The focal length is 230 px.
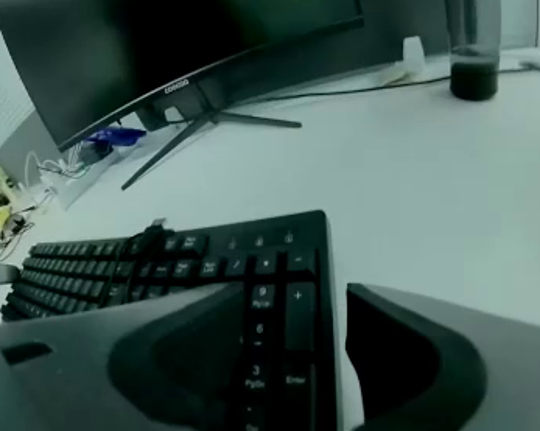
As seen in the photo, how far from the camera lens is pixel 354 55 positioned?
36.1 cm

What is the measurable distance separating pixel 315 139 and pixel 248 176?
100 mm

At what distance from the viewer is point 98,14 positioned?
0.240m

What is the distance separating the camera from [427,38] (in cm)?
30.4

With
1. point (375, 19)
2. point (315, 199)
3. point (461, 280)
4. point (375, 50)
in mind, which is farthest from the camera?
point (375, 50)

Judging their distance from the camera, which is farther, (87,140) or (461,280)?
(87,140)

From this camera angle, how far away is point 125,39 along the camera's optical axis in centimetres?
27.1

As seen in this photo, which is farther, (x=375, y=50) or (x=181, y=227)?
(x=375, y=50)

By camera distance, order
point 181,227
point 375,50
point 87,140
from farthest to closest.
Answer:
point 87,140, point 375,50, point 181,227

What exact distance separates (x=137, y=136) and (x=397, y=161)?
56.3 centimetres

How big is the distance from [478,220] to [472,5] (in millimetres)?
248

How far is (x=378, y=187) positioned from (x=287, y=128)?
186mm

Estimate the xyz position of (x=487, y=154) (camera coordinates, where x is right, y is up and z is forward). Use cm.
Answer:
(21.1, 4.9, 16.8)

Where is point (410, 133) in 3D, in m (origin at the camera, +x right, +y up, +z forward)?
(0.161, 0.090, 0.230)

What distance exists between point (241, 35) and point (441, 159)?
1.017 ft

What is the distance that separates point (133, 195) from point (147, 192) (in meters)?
0.035

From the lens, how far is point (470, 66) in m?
0.192

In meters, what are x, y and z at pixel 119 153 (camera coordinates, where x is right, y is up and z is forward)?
(-0.403, 0.149, 0.558)

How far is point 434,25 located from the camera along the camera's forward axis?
28.2 centimetres

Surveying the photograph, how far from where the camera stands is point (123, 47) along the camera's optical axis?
27.9 centimetres

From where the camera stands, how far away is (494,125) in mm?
182

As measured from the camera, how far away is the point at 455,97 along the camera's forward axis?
0.239m
